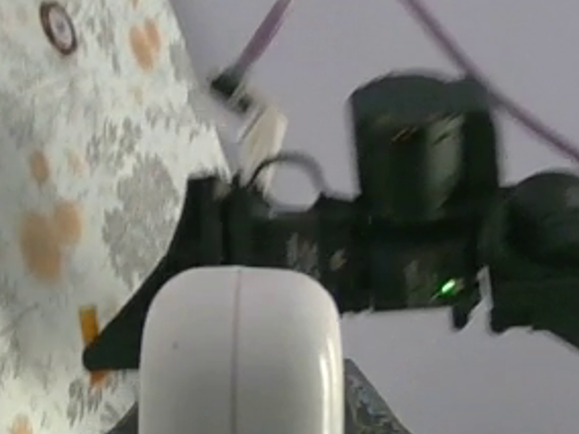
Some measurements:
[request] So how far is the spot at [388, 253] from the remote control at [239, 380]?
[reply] Around 37.3 centimetres.
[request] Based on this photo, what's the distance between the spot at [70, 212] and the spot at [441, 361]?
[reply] Around 47.5 centimetres.
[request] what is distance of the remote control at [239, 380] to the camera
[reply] Around 6.6 centimetres.
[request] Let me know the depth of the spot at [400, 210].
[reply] Around 41.4 centimetres.
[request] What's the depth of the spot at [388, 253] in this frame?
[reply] Around 43.5 centimetres.
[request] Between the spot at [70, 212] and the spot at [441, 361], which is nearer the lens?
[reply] The spot at [70, 212].
